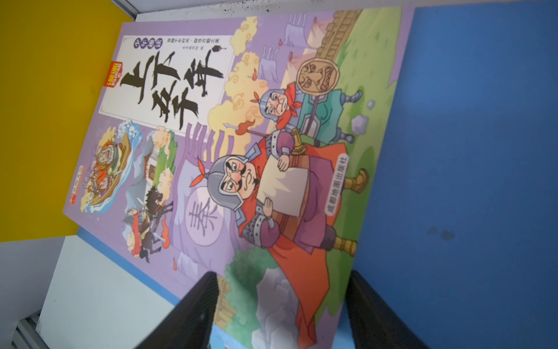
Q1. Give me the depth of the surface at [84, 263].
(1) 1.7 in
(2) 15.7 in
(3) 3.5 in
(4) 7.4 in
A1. 2

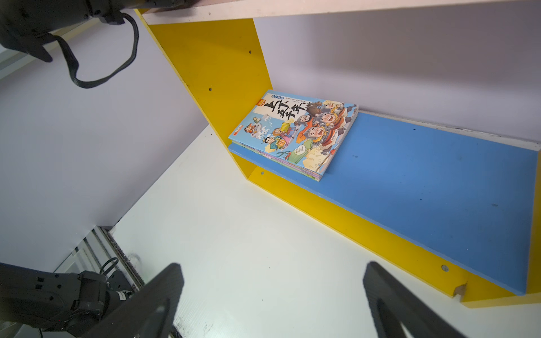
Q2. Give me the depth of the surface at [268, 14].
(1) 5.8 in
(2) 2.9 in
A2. 1

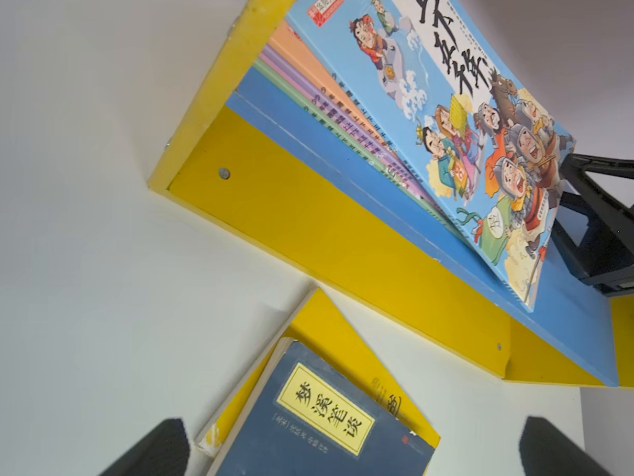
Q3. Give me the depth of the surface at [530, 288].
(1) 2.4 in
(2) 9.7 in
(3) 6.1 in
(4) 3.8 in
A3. 2

